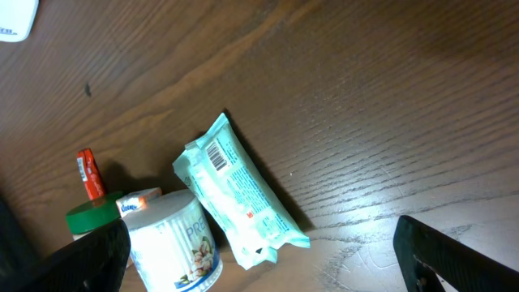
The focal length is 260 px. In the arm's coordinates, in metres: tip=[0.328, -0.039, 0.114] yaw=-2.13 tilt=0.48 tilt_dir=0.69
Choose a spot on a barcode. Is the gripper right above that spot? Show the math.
Barcode: at (219, 161)
Going straight down, the gripper lands at: (329, 150)
Error right in the picture ~ -0.091 m
Error up in the picture ~ -0.019 m
Picture right, in the arm's axes = (cos(yaw), sin(yaw)) = (cos(-2.13), sin(-2.13)) = (-0.531, -0.848)
Picture up, in the arm's axes = (-sin(yaw), cos(yaw)) = (0.848, -0.531)
Move = error right * picture right + error up * picture up = -0.091 * (-0.531, -0.848) + (-0.019) * (0.848, -0.531) = (0.032, 0.087) m
Target = tip + move = (0.328, -0.039) + (0.032, 0.087) = (0.360, 0.048) m
Distance to move = sqrt(0.032**2 + 0.087**2) = 0.093 m
Lined up (within 0.02 m)? 0.093 >= 0.02, so no
